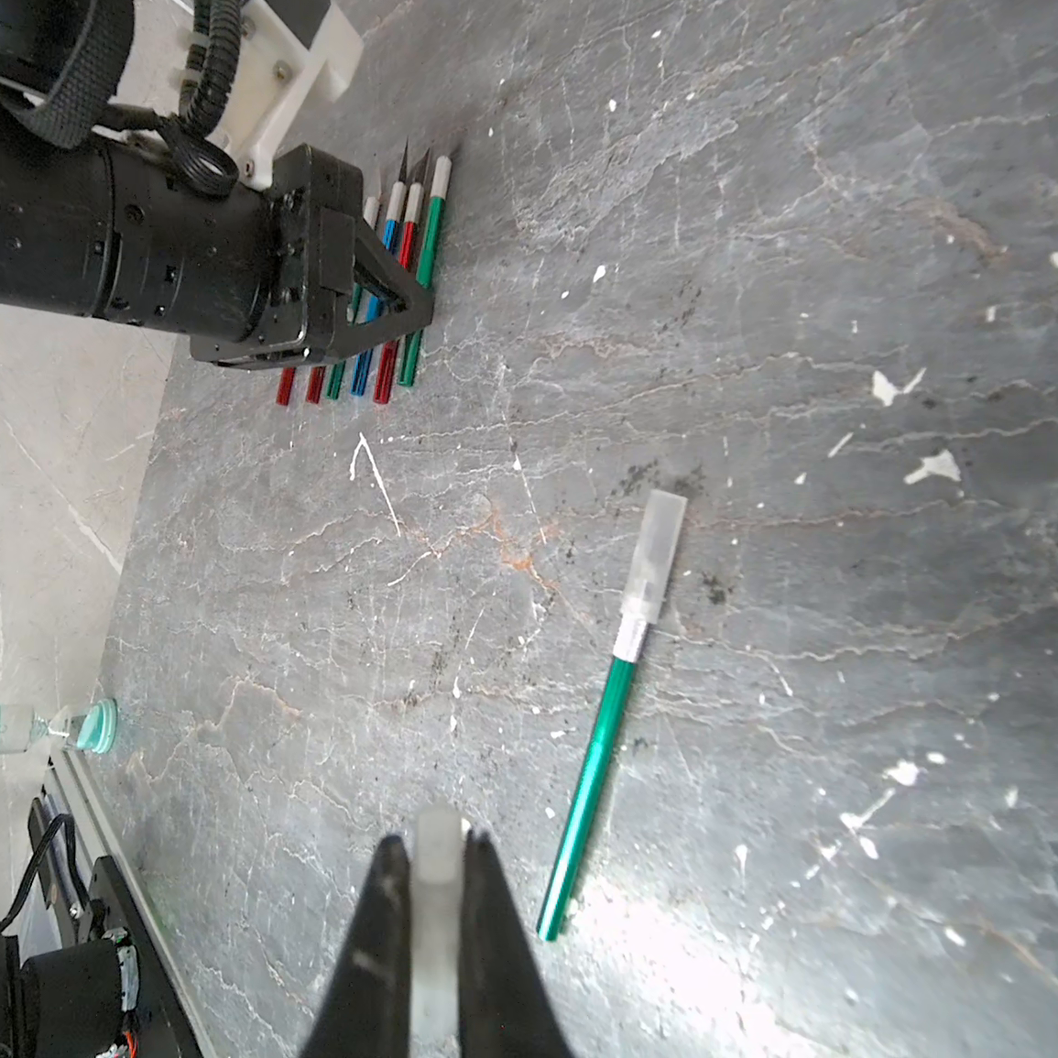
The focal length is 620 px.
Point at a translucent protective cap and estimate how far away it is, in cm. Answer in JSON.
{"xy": [641, 603], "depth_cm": 21.4}
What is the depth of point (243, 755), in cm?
38.8
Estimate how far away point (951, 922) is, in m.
0.146
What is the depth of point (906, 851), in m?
0.154
